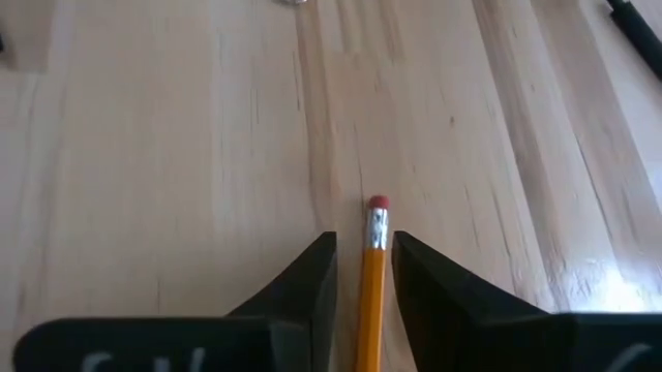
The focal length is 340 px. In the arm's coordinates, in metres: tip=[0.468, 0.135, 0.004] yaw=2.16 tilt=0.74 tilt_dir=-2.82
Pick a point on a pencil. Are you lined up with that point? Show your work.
Pencil: pixel (368, 355)
Where the gripper would land if lowered straight down: (364, 245)
Error right in the image ≈ 0.000 m
Error up in the image ≈ -0.034 m
Image right, in the arm's axes = (cos(yaw), sin(yaw)) = (cos(2.16), sin(2.16)) = (-0.556, 0.831)
Image up, in the arm's axes = (-sin(yaw), cos(yaw)) = (-0.831, -0.556)
Move = error right × image right + error up × image up = 0.000 × (-0.556, 0.831) + (-0.034) × (-0.831, -0.556) = (0.028, 0.019) m
New position = tip + move = (0.468, 0.135) + (0.028, 0.019) = (0.496, 0.154) m
Length of the move = √(0.028² + 0.019²) = 0.034 m
Lined up (within 0.02 m)? 0.034 ≥ 0.02, so no
